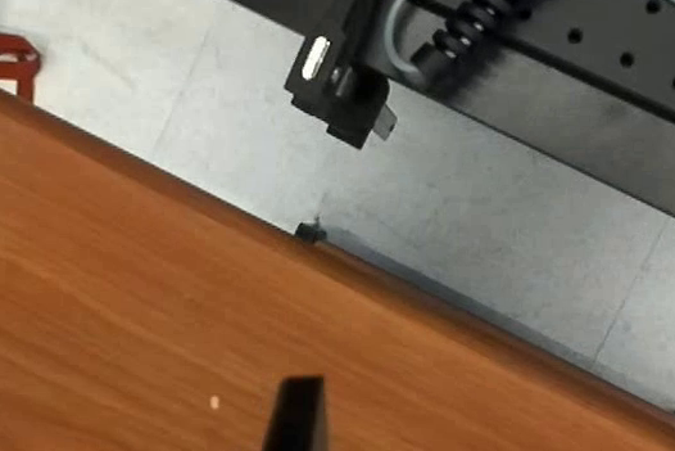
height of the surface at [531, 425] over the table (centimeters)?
Approximately 0.0 cm.
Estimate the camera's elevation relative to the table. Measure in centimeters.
Approximately 41.4 cm.
